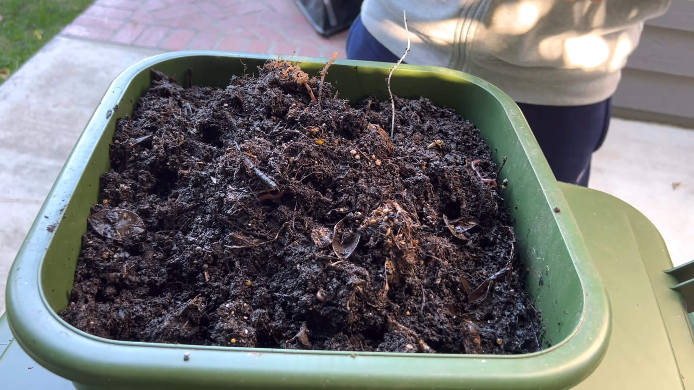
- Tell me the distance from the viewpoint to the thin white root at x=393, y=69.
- 548 mm.
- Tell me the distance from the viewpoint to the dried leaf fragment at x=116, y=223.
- 427 mm.
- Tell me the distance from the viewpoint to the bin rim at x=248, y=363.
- 314 mm.
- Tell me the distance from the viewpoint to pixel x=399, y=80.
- 559 mm.
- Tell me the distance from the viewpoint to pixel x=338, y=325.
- 381 mm.
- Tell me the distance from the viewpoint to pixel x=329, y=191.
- 450 mm.
